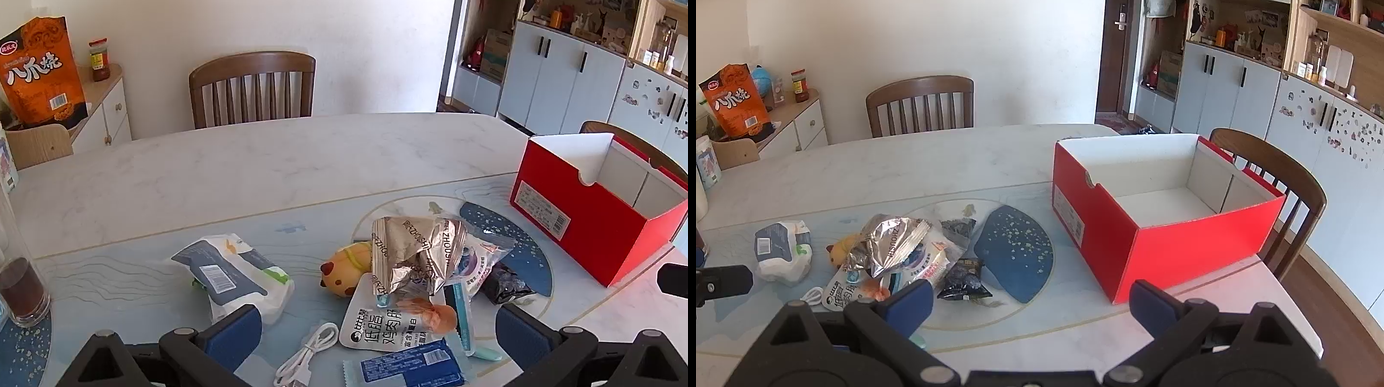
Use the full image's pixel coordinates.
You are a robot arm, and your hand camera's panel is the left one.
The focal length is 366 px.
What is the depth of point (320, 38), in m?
1.217
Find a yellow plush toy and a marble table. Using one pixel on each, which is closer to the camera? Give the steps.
Yellow plush toy: at (347, 269), depth ≈ 33.5 cm
Marble table: at (237, 169), depth ≈ 52.9 cm
Compare the depths: 33.5 < 52.9
Answer: yellow plush toy
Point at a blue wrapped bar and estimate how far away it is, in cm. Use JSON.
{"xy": [408, 371], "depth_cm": 27.3}
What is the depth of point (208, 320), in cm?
30.7
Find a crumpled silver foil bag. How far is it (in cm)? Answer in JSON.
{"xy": [415, 254], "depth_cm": 31.3}
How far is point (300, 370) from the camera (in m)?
0.273
